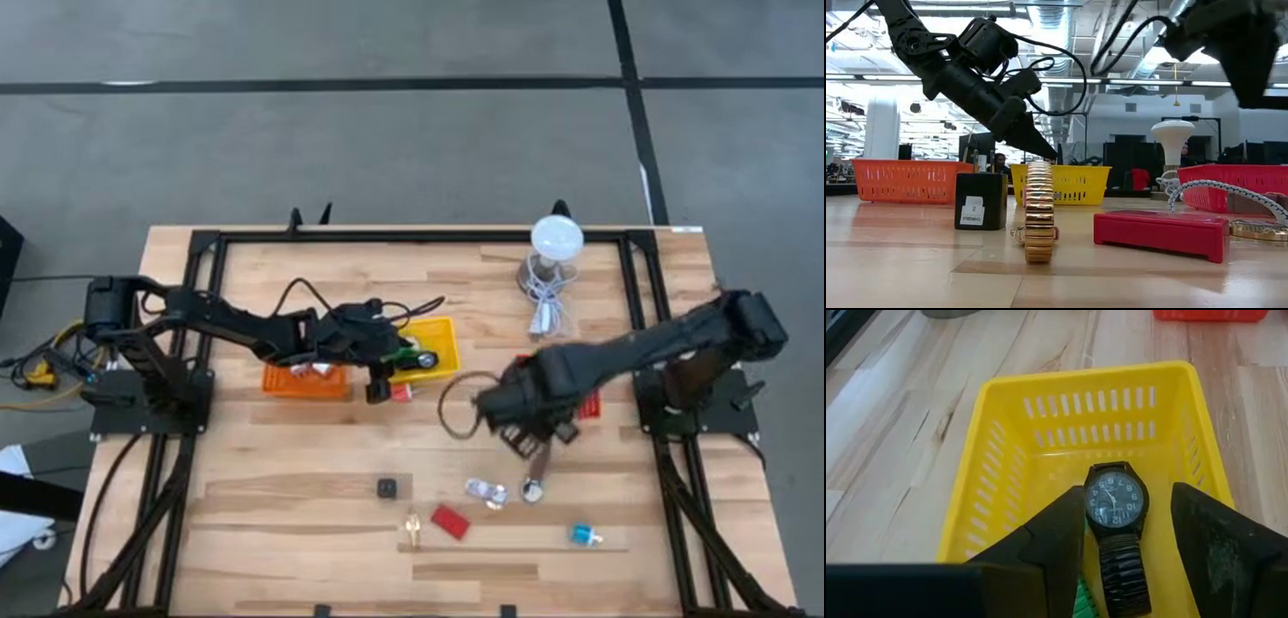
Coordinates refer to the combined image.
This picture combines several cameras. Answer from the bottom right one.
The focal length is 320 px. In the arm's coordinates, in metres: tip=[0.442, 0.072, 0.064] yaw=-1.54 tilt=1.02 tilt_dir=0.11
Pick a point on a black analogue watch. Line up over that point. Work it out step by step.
Black analogue watch: pixel (1116, 502)
Spot straight below the gripper: (1138, 549)
Error right in the image ≈ -0.009 m
Error up in the image ≈ 0.025 m
Image right, in the arm's axes = (cos(yaw), sin(yaw)) = (cos(-1.54), sin(-1.54)) = (0.031, -1.000)
Image up, in the arm's axes = (-sin(yaw), cos(yaw)) = (1.000, 0.031)
Move = error right × image right + error up × image up = -0.009 × (0.031, -1.000) + 0.025 × (1.000, 0.031) = (0.025, 0.010) m
Target = tip + move = (0.442, 0.072) + (0.025, 0.010) = (0.467, 0.082) m
Distance to move = √(0.025² + 0.010²) = 0.027 m
Already lined up (within 0.02 m)? 0.027 ≥ 0.02, so no
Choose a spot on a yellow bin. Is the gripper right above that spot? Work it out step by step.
Yellow bin: pixel (1010, 420)
Spot straight below the gripper: (1138, 549)
Error right in the image ≈ -0.067 m
Error up in the image ≈ 0.072 m
Image right, in the arm's axes = (cos(yaw), sin(yaw)) = (cos(-1.54), sin(-1.54)) = (0.031, -1.000)
Image up, in the arm's axes = (-sin(yaw), cos(yaw)) = (1.000, 0.031)
Move = error right × image right + error up × image up = -0.067 × (0.031, -1.000) + 0.072 × (1.000, 0.031) = (0.070, 0.069) m
Target = tip + move = (0.442, 0.072) + (0.070, 0.069) = (0.512, 0.141) m
Distance to move = √(0.070² + 0.069²) = 0.098 m
Lined up (within 0.02 m)? 0.098 ≥ 0.02, so no
